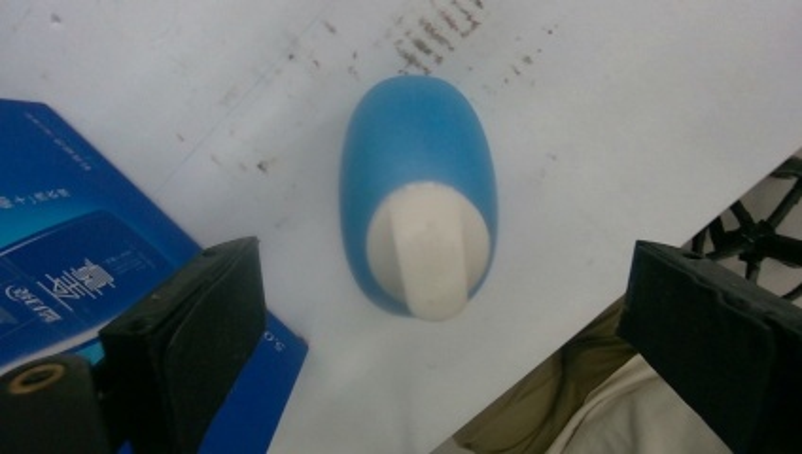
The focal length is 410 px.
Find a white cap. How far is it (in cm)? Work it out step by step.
Position in the image: (426, 231)
Edge pixels: (381, 208), (474, 284)
Size in pixels = √((474 − 381)² + (284 − 208)²) = 120 px
True size ≈ 3.2 cm
Depth = focal length × true size ÷ size in pixels = 410 × 3.2 ÷ 120 = 10.9 cm
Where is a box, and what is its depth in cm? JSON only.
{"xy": [93, 246], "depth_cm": 21.4}
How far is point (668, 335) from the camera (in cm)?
8.3
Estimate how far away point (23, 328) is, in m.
0.16
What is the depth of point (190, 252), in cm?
28.1
